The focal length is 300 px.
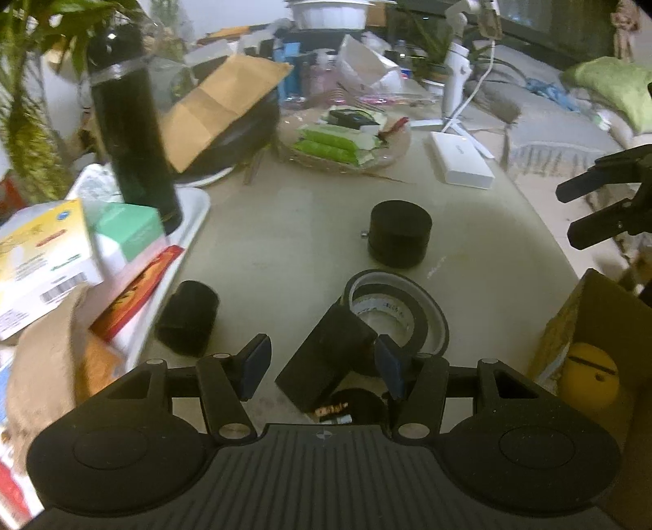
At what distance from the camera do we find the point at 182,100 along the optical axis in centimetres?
33.0

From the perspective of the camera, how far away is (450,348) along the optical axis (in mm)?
219

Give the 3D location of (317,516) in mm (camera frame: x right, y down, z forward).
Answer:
(-1, 40, 38)

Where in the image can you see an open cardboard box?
[591, 326]

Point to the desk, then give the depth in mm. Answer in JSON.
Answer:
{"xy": [285, 228], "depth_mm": 323}

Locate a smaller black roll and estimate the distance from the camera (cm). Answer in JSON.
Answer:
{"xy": [188, 316], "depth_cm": 19.7}

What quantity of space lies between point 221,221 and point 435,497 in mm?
340

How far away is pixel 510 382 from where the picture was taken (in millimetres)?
77

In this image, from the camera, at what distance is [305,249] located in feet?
0.983

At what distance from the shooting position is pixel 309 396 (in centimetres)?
17.5

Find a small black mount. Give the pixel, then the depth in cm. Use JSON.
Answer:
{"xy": [351, 404], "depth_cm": 17.1}

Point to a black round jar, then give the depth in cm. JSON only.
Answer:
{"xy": [400, 233], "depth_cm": 25.0}

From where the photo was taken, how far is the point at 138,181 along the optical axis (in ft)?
0.856

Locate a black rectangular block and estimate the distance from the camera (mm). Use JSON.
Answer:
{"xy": [326, 359], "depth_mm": 177}

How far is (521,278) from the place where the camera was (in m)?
0.269

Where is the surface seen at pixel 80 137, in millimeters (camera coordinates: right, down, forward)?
(-693, -384, 591)

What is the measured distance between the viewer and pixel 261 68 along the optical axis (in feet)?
1.135

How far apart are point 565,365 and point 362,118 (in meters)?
0.434

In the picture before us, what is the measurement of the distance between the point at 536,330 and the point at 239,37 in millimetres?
903

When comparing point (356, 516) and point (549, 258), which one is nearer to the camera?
point (356, 516)

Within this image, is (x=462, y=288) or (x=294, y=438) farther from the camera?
(x=462, y=288)

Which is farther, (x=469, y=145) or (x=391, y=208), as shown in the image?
(x=469, y=145)

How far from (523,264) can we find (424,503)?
0.321m
